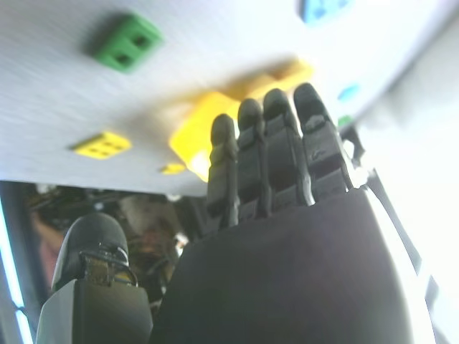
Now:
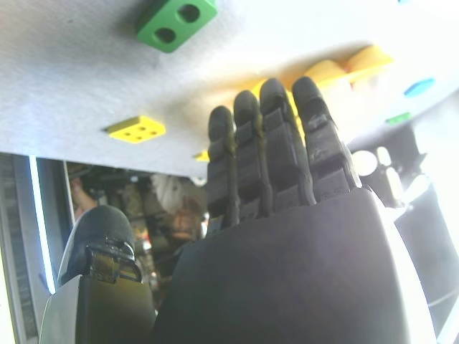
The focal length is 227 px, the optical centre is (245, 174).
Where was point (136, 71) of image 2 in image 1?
[99, 90]
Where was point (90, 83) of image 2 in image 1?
[56, 104]
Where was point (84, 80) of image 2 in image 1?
[52, 101]
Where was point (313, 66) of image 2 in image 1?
[252, 77]
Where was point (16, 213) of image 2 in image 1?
out of view
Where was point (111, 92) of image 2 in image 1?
[76, 111]
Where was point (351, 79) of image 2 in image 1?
[284, 85]
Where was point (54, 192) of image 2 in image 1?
[18, 222]
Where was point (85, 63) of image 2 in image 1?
[53, 86]
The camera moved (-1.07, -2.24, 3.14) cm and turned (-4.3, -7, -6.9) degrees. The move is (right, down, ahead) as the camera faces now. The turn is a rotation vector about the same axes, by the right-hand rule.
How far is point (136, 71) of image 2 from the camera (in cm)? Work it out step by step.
Same point in image 1: (99, 90)
Lens distortion: too large to triangulate
Depth ≈ 15.9 cm
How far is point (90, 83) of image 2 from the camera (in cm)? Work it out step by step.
Same point in image 1: (56, 104)
Lens distortion: too large to triangulate
Depth ≈ 15.6 cm
